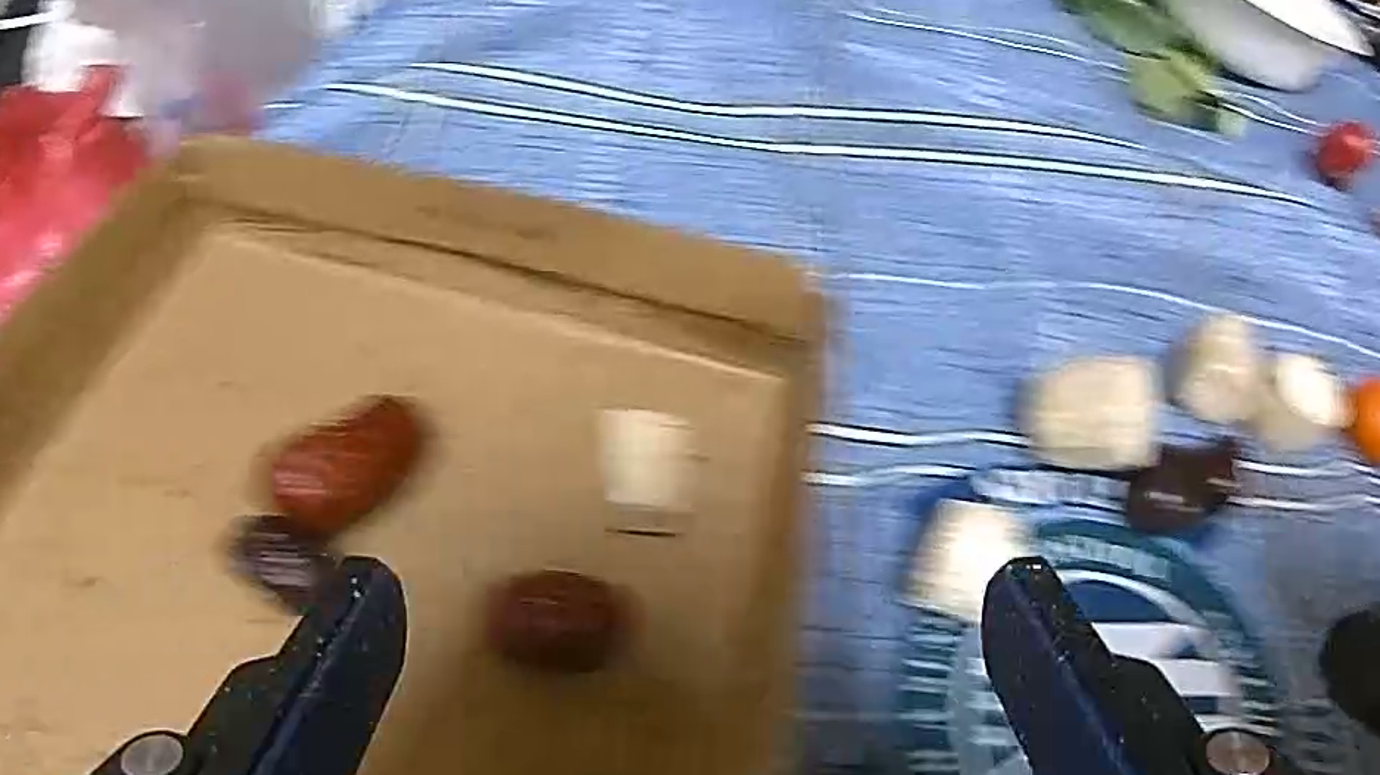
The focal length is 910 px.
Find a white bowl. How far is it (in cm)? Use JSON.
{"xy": [1261, 15], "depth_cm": 40.6}
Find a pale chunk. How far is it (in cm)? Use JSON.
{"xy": [646, 458], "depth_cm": 20.9}
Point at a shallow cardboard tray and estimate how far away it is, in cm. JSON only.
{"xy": [463, 230], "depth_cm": 26.4}
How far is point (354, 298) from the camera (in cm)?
26.3
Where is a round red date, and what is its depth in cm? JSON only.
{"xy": [555, 618], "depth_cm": 18.5}
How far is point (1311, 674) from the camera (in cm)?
20.5
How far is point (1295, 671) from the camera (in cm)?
20.6
